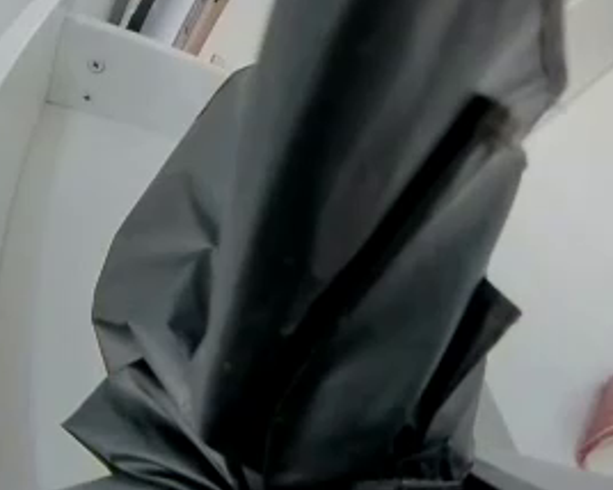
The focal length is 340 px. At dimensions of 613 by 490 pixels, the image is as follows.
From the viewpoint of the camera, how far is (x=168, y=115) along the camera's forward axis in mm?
319

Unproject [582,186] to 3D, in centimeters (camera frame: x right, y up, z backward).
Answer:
(55.5, 13.3, -57.7)

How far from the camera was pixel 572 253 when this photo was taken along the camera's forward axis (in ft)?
1.850

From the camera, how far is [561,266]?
57.6 centimetres

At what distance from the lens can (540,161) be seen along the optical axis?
0.653 m

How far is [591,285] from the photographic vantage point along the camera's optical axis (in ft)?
1.723

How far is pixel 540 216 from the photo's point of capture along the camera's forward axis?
627 mm

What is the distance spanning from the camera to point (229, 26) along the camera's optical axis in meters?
0.579

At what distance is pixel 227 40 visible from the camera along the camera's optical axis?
0.569 m

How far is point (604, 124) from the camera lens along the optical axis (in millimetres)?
553
